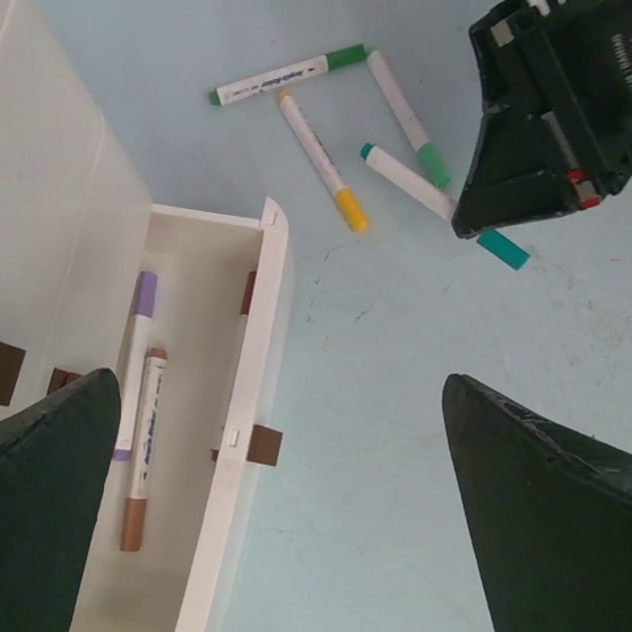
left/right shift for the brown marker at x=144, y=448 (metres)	0.084 left
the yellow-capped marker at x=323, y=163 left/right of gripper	right
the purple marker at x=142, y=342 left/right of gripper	left
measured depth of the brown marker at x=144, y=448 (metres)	0.347
